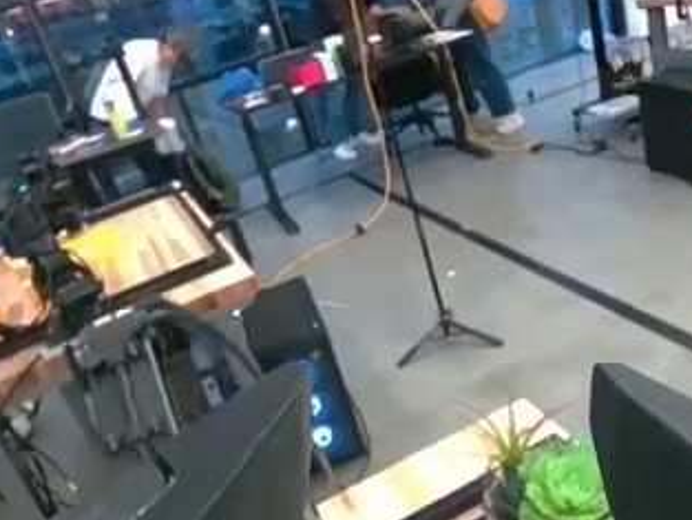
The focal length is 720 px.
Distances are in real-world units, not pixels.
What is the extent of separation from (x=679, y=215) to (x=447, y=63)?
2144mm

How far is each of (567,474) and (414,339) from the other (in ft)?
7.836

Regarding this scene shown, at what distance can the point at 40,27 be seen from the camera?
4.973m

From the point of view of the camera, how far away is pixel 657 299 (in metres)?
2.709

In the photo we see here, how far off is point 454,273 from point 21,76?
3492 mm

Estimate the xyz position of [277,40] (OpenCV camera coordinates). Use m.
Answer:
(-0.456, -1.492, 4.997)

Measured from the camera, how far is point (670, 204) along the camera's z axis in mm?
3406

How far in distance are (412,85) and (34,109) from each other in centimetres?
241.0

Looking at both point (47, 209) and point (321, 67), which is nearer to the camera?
point (47, 209)

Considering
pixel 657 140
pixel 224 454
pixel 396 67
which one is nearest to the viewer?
pixel 224 454

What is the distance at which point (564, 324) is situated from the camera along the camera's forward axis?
275.1 centimetres

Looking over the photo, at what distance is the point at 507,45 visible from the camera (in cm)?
537.4

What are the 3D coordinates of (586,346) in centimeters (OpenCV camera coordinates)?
(88.9, 31.7, 258.1)

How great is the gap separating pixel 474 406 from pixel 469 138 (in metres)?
2.921

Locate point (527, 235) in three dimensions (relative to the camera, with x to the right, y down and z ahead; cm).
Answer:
(92.1, -12.3, 358.8)

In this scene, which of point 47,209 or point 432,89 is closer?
point 47,209

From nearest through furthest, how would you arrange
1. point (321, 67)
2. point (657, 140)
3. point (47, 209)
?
point (47, 209) → point (657, 140) → point (321, 67)

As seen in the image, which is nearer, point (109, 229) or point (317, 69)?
point (109, 229)

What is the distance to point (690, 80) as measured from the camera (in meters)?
3.424

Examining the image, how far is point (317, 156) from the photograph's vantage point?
17.785 ft

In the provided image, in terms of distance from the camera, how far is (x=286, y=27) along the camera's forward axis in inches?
196.03

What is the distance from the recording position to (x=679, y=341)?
2423 mm

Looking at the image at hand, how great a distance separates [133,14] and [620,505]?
542.1 cm
